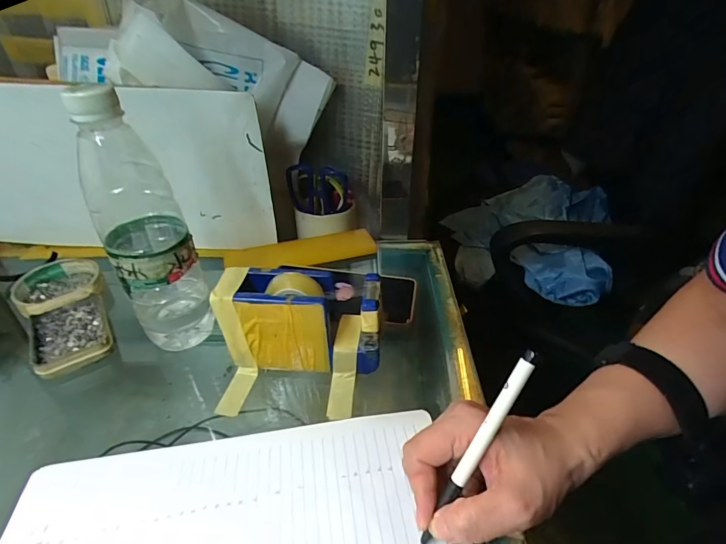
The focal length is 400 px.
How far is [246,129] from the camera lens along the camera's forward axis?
424 mm

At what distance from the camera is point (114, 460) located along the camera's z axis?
29.2cm

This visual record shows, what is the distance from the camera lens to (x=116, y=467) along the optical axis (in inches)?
11.32

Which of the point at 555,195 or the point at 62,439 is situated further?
the point at 555,195

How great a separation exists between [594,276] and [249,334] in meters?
0.812

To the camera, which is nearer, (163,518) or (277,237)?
(163,518)

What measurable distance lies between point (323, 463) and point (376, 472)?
38 mm

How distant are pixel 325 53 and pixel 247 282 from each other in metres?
0.321

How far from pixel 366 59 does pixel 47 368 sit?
0.459m

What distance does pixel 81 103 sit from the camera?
26.1 centimetres

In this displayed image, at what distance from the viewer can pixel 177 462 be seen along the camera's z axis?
0.292 metres

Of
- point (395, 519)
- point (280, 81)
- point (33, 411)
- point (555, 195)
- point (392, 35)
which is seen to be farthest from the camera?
point (555, 195)

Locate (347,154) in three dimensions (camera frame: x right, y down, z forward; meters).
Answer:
(-0.021, -0.162, 0.558)

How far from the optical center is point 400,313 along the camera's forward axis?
1.528 feet

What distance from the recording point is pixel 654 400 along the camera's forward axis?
0.857ft

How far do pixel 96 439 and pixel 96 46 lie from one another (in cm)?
48.0

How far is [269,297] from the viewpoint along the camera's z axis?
1.042ft

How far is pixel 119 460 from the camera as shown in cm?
29.2

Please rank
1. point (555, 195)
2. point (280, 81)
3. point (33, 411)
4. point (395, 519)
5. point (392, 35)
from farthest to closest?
point (555, 195) > point (33, 411) > point (280, 81) > point (392, 35) > point (395, 519)

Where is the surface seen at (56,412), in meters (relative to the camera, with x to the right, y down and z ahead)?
(-0.405, 0.186, 0.535)

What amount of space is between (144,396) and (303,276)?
367 millimetres

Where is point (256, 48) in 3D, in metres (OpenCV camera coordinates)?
(-0.120, -0.250, 0.452)

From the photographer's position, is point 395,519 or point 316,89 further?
point 316,89
